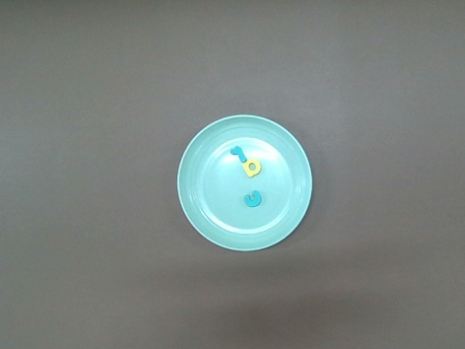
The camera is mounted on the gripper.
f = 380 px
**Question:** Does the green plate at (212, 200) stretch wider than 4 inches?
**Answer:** yes

